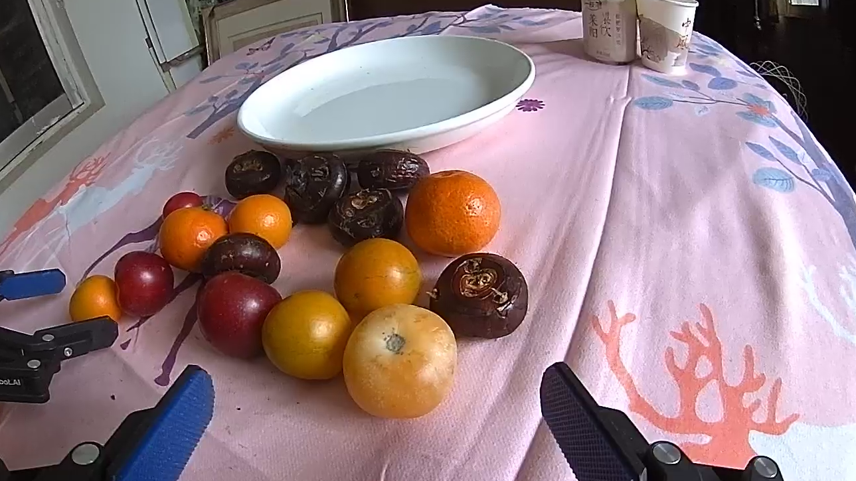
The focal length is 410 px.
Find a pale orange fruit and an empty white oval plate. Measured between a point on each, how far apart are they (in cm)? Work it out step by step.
Pale orange fruit: pixel (400, 362), depth: about 13.3 cm
Empty white oval plate: pixel (386, 93), depth: about 36.7 cm
Difference in the image plane: about 18.7 cm
Depth difference = 36.7 - 13.3 = 23.4 cm
Total distance = sqrt(difference in the image plane^2 + depth difference^2) = sqrt(18.7^2 + 23.4^2) = 30.0 cm
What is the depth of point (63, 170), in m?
1.034
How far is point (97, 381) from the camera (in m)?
0.187
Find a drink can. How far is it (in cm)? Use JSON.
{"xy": [609, 20], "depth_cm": 33.0}
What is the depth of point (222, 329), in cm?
16.9
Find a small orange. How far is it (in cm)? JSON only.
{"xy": [95, 299], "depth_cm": 20.3}
